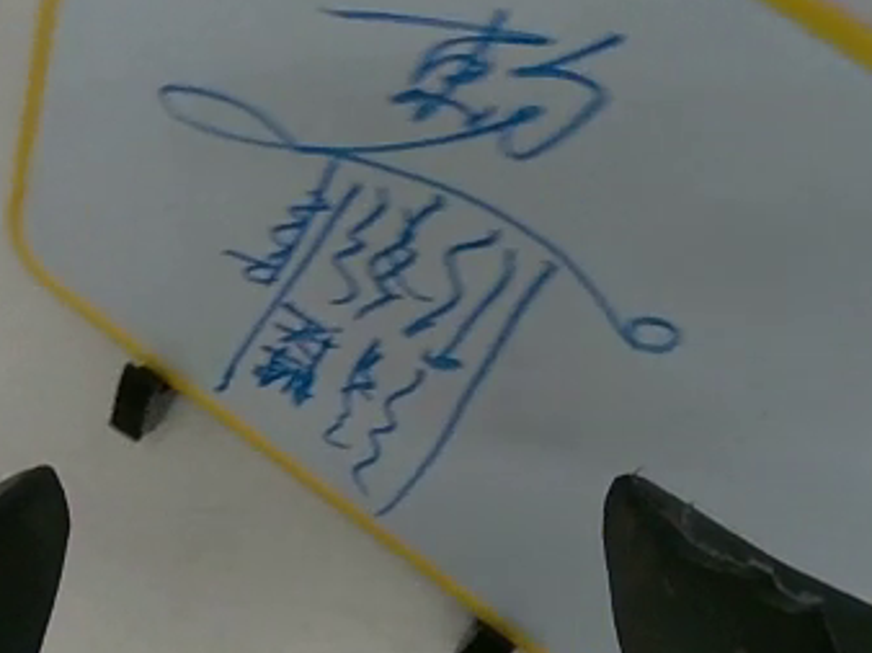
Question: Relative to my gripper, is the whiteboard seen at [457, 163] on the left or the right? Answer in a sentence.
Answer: It's right for the whiteboard.

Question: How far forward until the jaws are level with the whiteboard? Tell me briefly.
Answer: Close to 127 millimeters.

